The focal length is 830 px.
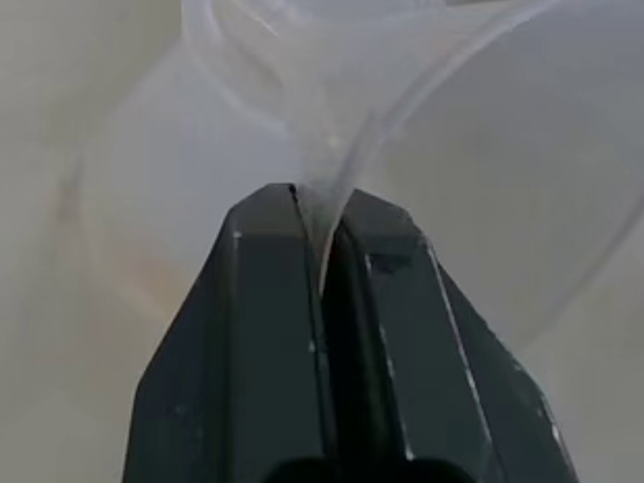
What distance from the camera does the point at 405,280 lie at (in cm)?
7.3

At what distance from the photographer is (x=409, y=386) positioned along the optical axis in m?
0.064

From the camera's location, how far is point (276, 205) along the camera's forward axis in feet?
0.279

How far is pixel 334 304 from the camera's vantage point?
0.246ft

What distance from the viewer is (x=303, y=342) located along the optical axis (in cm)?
6.5

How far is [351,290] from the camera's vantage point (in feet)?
0.238

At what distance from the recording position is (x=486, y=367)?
0.223 ft
